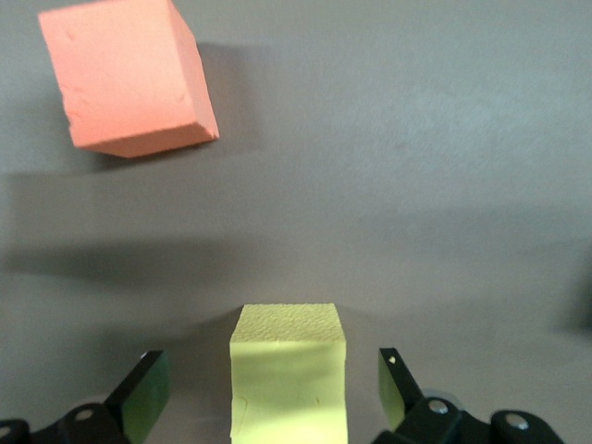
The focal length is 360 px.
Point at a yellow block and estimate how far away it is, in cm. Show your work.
Location: (287, 380)
Opposite edges: (231, 374), (344, 373)
Size in the image = sqrt((344 - 231)^2 + (374 - 373)^2) = 113 px
True size: about 5.6 cm
Distance = focal length * true size / size in the image = 360 * 5.6 / 113 = 17.8 cm
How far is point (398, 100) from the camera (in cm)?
22.3
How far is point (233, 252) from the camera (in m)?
0.230
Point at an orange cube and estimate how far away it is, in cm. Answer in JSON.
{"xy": [126, 75], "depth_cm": 16.3}
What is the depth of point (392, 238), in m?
0.230
